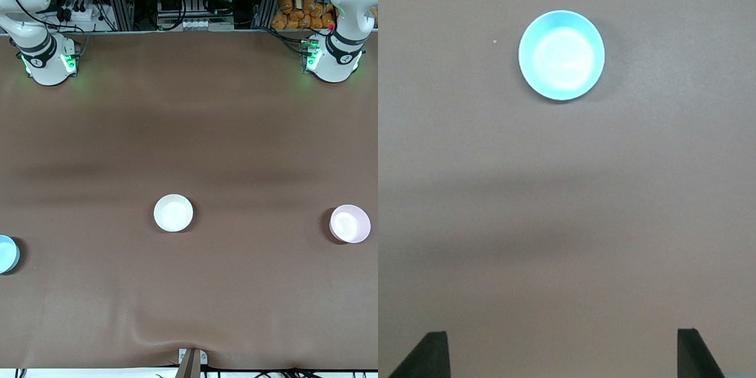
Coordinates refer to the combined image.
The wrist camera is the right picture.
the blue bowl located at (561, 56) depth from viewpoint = 58.1 centimetres
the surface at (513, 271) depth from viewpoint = 64.9 centimetres
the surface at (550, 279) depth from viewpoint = 64.8 centimetres
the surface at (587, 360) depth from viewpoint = 67.1 centimetres
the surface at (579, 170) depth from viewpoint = 61.4 centimetres
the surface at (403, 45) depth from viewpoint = 59.9 centimetres
